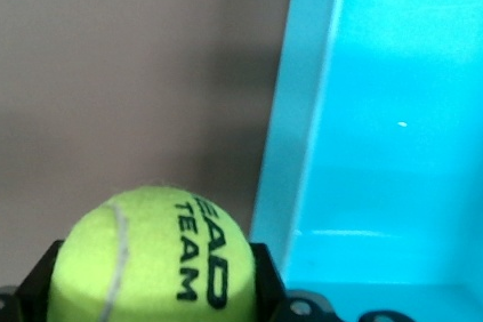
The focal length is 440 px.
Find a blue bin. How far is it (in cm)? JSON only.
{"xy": [407, 201], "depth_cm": 38.0}
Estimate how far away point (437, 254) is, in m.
0.399
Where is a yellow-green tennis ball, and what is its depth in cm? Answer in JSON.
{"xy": [152, 288], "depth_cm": 11.4}
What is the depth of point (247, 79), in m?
0.332
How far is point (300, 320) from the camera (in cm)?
10.7
